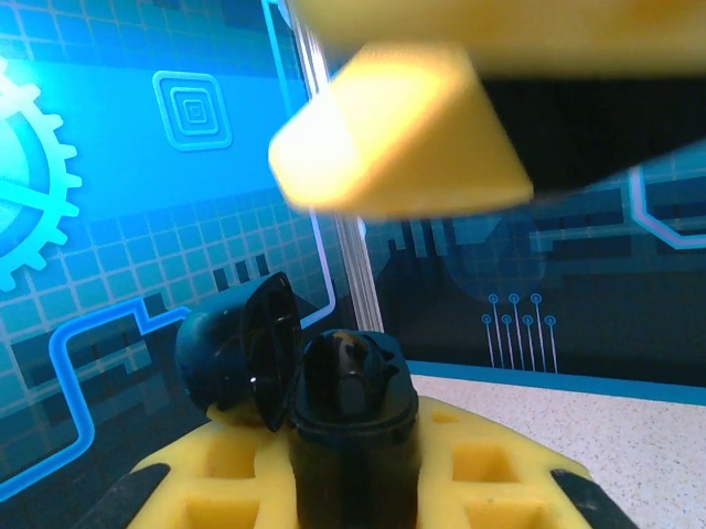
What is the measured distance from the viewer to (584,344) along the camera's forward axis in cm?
69.2

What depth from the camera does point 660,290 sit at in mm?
609

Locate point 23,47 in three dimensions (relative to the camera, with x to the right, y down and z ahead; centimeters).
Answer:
(-37.3, -24.5, 48.2)

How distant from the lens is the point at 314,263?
2.720 ft

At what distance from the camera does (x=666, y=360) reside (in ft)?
2.06

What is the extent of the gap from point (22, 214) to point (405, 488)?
56.1 centimetres

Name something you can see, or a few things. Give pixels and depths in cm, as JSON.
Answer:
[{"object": "black round charging case", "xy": [353, 386], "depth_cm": 6.7}]

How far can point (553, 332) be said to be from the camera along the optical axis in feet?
2.35

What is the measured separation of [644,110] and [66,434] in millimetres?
603

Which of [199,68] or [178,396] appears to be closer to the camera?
[178,396]

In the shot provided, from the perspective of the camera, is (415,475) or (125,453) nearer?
(415,475)

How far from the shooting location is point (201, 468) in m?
0.06

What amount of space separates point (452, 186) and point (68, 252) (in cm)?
54.3

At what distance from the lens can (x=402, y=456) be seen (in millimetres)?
61

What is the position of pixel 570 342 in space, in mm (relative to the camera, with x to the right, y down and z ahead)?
(359, 129, 702)

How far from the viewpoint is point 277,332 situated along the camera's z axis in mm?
81

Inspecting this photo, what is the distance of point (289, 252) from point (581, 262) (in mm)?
485

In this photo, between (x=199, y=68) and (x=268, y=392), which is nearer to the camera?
(x=268, y=392)
